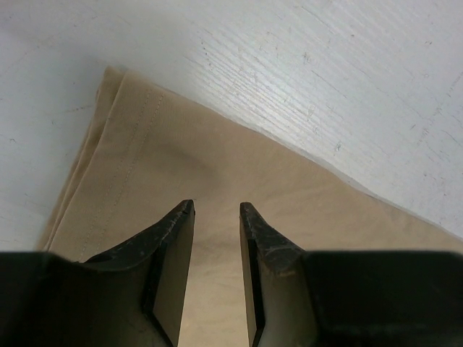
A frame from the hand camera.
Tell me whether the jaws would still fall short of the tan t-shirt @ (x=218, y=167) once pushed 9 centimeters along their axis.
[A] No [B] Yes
A
